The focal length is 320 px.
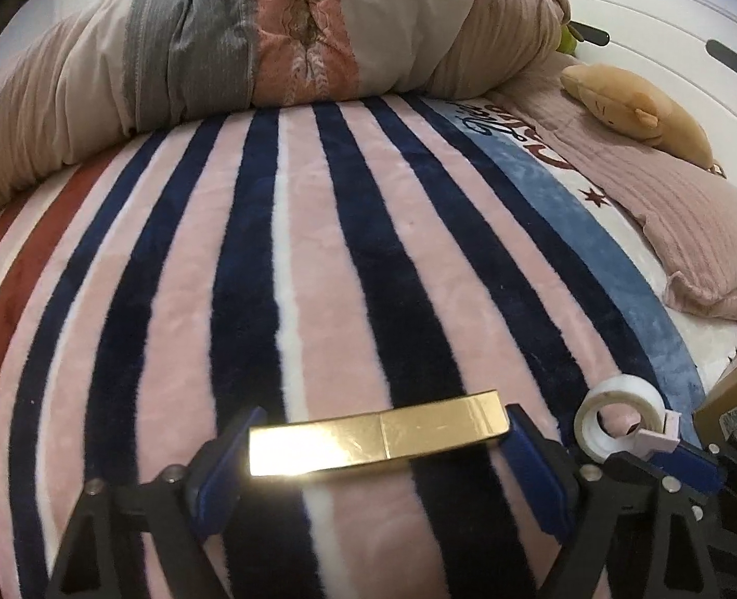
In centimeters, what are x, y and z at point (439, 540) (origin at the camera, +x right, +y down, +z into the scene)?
(2.4, 8.2, 8.4)

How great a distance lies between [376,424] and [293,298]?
73mm

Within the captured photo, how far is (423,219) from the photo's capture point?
0.643 ft

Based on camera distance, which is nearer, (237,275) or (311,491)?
(311,491)

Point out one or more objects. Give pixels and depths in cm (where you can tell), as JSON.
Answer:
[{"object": "tan plush toy", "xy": [638, 107]}, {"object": "long gold box", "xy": [377, 438], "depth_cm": 9.5}, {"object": "pink pillow", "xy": [696, 227]}, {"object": "rolled duvet", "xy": [279, 45]}, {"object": "striped blanket", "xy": [331, 227], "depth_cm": 18.3}, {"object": "white headboard", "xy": [696, 20]}]

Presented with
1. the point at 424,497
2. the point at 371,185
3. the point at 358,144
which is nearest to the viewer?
the point at 424,497

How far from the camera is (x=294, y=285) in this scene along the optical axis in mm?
151

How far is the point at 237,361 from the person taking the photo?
4.80 inches

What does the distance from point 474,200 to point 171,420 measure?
22.9 cm

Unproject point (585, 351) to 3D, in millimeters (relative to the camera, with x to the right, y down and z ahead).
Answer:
(115, 26, 140)

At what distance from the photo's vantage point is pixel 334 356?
0.419 feet

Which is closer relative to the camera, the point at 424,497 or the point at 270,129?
the point at 424,497

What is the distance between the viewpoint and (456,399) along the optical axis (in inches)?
4.04

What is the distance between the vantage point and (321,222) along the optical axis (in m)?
0.185

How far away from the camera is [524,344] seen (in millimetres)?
140

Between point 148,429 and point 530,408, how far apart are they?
0.159m

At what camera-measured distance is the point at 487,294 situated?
0.521 ft

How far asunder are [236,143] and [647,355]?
1.226 feet
